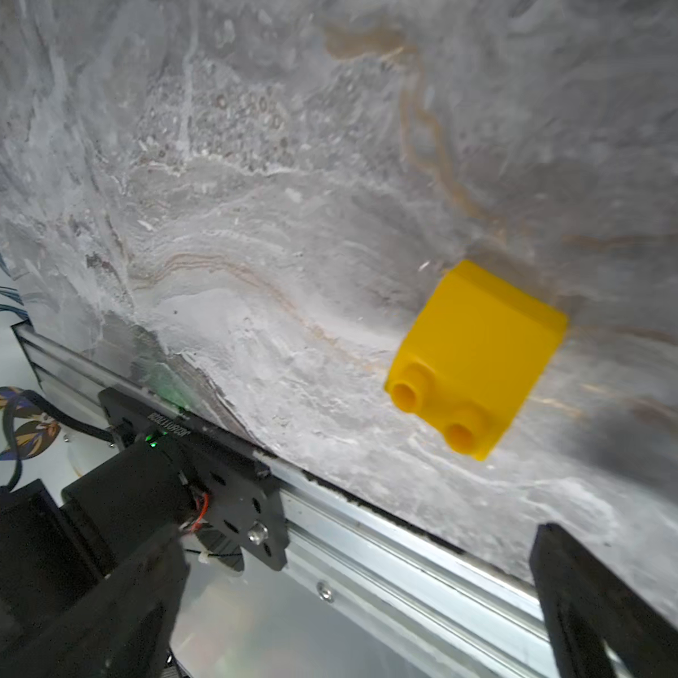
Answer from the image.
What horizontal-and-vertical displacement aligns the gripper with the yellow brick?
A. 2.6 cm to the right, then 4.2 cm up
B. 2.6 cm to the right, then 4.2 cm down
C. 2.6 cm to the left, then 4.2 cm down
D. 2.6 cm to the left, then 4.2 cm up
A

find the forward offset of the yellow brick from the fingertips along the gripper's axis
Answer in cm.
1.7 cm

